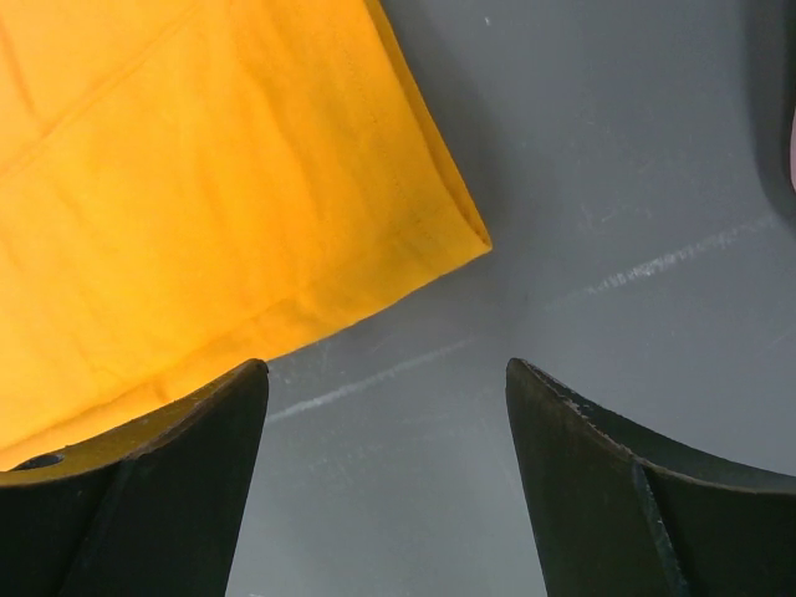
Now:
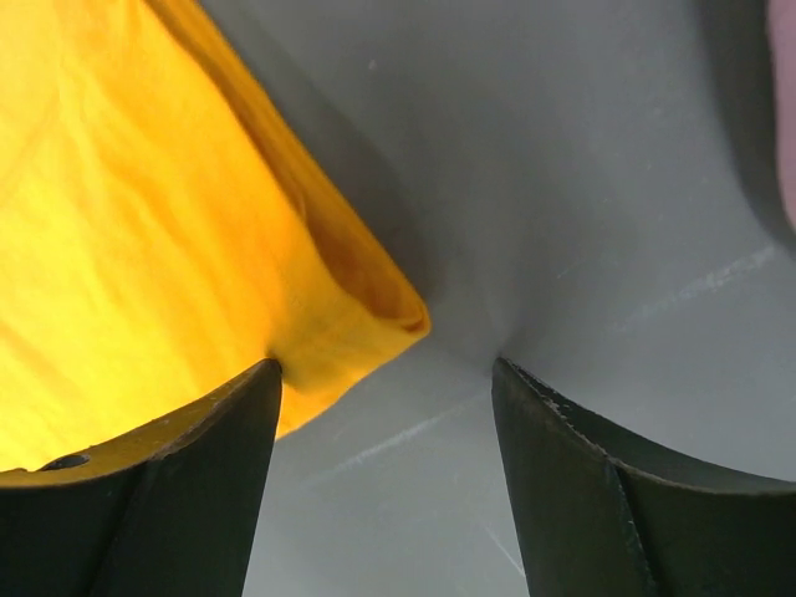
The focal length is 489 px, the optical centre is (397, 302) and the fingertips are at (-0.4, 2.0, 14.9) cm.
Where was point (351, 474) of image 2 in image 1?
[381, 387]
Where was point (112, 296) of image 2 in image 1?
[202, 185]
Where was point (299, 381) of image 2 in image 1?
[369, 277]
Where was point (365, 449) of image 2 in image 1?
[398, 363]
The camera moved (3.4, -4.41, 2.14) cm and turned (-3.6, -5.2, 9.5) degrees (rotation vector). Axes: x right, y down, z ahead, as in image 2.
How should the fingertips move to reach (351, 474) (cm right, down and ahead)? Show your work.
Match in image 1: (381, 387)
Lens distortion: small
Corrected for the turn = (381, 387) rotated by (3.6, 5.2, -9.5) degrees = (437, 354)
Disparity in y = 354 − 474 = -120 px
Pixels from centre = 354 − 302 = 52 px
Depth = (focal length × move down − pixels from centre × move ahead) / disparity = (489 × (-4.41) − 52 × 2.14) / (-120) = (-2156.49 − 111.28) / (-120) = -2267.77 / (-120) = 18.9 cm
Right of the camera = (x − centre x) × depth / focal length = (351 − 397) × 18.9 / 489 = -1.8 cm
Down from the camera = (y − centre y) × depth / focal length = (474 − 302) × 18.9 / 489 = 6.6 cm
Offset = (right, down, depth) − fingertips = (-1.8, 6.6, 18.9) − (-0.4, 2.0, 14.9) = (-1.4, 4.6, 4.0) cm
Between the fingers? no
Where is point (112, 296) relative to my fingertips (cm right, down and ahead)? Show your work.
Match in image 1: (202, 185)
Lens distortion: small
Corrected for the turn = (202, 185) rotated by (3.6, 5.2, -9.5) degrees = (231, 186)
Disparity in x = 231 − 112 = 119 px
Pixels from centre = 231 − 397 = -166 px
Depth = (focal length × move right − pixels from centre × move ahead) / disparity = (489 × 3.4 − (-166) × 2.14) / 119 = (1662.6 − (-355.24)) / 119 = 2017.84 / 119 = 17.0 cm
Right of the camera = (x − centre x) × depth / focal length = (112 − 397) × 17.0 / 489 = -9.9 cm
Down from the camera = (y − centre y) × depth / focal length = (296 − 302) × 17.0 / 489 = -0.2 cm
Offset = (right, down, depth) − fingertips = (-9.9, -0.2, 17.0) − (-0.4, 2.0, 14.9) = (-9.5, -2.2, 2.1) cm
Between the fingers? no
